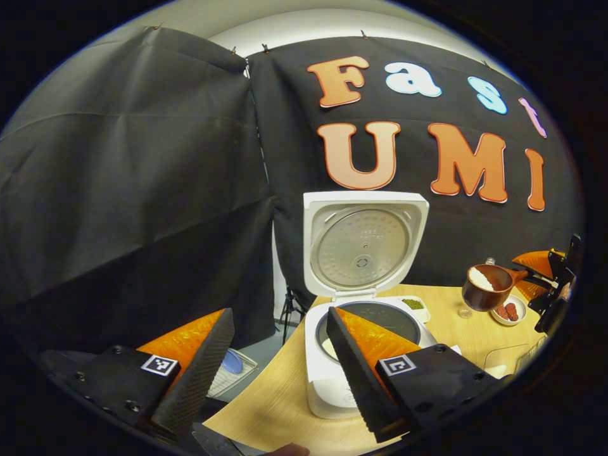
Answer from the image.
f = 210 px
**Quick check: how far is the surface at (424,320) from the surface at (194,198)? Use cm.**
I get 83.3 cm.

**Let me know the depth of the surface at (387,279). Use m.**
The depth is 0.400 m.

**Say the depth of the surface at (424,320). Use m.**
Estimated at 0.465 m.

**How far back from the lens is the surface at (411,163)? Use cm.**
Its depth is about 66.0 cm.

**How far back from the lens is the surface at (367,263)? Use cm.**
That's 40.1 cm.

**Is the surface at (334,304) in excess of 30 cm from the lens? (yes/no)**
Yes

